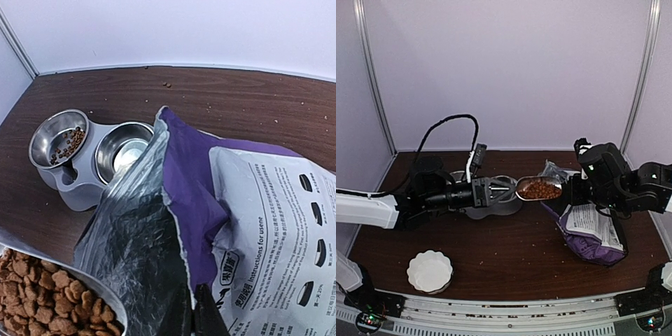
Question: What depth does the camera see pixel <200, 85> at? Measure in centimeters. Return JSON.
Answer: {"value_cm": 51.3}

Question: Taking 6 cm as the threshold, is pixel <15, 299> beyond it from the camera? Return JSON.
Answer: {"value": true}

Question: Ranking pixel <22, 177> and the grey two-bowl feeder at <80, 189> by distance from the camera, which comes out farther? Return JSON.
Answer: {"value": "pixel <22, 177>"}

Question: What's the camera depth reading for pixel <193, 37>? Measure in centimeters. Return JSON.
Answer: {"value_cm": 51.4}

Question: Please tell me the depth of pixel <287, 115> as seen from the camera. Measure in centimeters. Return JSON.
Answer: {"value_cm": 42.2}

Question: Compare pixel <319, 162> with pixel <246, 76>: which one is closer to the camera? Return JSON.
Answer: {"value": "pixel <319, 162>"}

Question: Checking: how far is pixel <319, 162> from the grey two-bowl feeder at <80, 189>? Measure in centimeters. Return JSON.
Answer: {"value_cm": 41.0}

